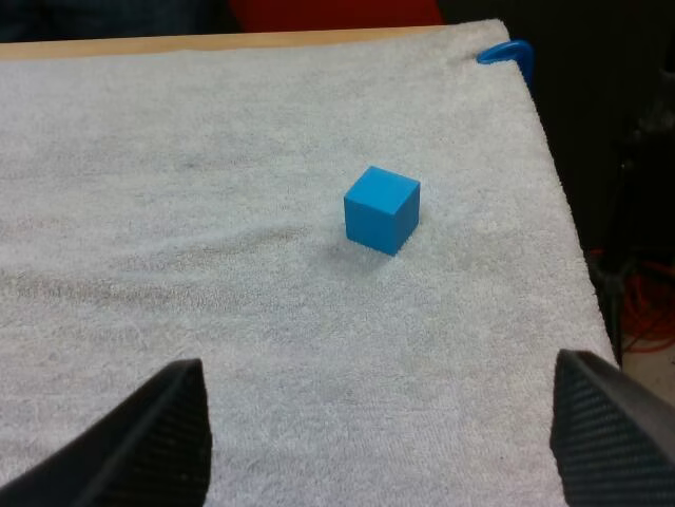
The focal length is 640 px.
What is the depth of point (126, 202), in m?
0.492
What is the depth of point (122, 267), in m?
0.443
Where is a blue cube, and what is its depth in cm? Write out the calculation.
Location: (382, 209)
Edges: (368, 246), (394, 172)
Apparent size = √((394 − 368)² + (246 − 172)²) = 78 px
Real size ≈ 5.4 cm
Distance from the camera = focal length × real size / apparent size = 640 × 5.4 / 78 = 44.3 cm
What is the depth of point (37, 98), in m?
0.604
